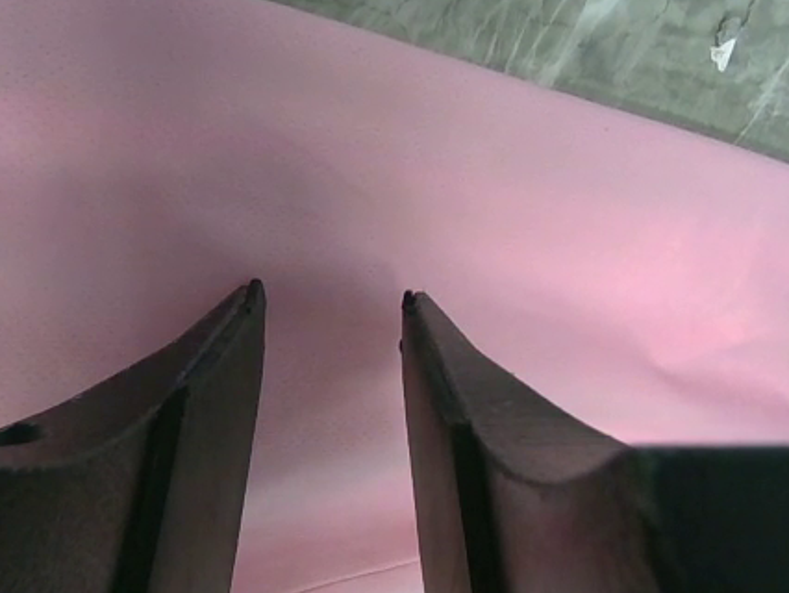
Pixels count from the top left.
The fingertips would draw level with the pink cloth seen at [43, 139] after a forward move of 0.8 centimeters.
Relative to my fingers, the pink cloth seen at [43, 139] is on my left.
